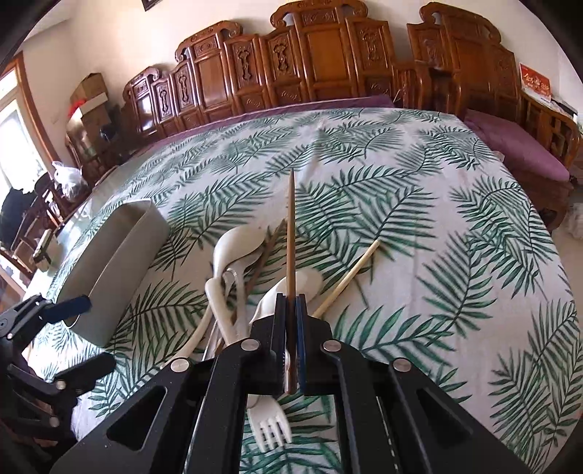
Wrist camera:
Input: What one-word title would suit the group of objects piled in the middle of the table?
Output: Utensils
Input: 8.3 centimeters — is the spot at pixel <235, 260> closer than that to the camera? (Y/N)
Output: N
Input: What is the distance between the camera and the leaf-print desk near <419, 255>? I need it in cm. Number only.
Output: 17.8
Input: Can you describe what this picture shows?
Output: A black gripper reaches over a table with a leaf-patterned covering, where white and wooden utensils lie in a pile near a grey container, with a carved wooden bench behind.
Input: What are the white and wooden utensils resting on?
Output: They are resting on a table covered with a leaf-patterned cloth.
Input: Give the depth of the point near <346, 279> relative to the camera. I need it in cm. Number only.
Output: 17.8
